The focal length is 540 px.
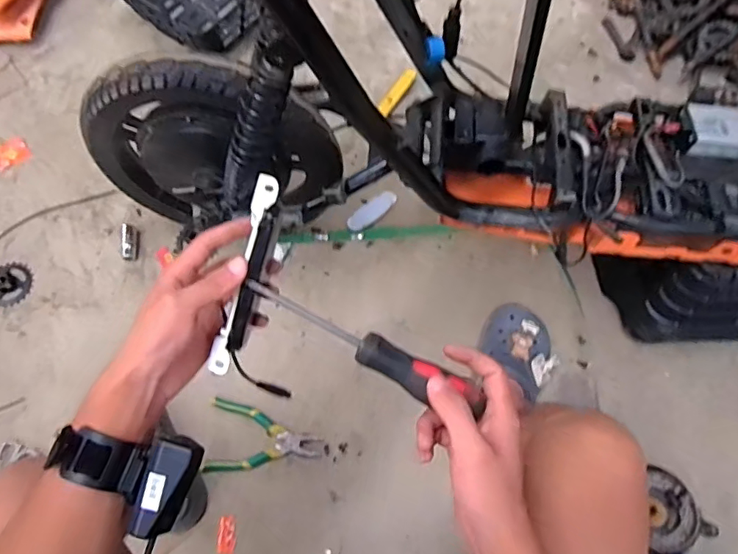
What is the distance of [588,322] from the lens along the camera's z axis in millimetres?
946

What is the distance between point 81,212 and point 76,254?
9.2cm

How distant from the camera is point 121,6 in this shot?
120.4 cm

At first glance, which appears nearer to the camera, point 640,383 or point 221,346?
point 221,346

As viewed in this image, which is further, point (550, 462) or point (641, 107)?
point (641, 107)

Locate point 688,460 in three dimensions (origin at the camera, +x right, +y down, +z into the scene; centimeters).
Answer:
(52.1, 30.2, 91.4)

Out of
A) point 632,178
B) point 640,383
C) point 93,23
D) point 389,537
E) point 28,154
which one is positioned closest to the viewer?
point 632,178

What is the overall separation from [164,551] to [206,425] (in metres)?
0.191

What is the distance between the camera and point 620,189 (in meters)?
0.716

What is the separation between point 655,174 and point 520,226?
7.26 inches

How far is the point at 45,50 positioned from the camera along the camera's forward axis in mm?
1159

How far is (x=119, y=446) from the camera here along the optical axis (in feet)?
1.208

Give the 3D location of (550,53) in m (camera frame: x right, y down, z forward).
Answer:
(0.391, -0.485, 1.199)

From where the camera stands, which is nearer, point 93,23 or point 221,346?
point 221,346

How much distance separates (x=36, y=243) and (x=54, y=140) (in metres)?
0.244

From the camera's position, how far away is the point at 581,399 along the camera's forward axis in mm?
917

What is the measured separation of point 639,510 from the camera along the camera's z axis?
1.382 feet

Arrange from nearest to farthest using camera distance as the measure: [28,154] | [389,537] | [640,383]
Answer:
[389,537]
[640,383]
[28,154]

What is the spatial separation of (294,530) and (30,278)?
25.93 inches

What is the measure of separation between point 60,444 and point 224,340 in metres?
0.134

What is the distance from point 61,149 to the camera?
3.502 ft

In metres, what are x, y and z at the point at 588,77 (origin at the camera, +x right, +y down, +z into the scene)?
(0.457, -0.418, 1.165)

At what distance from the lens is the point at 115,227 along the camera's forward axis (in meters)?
0.999
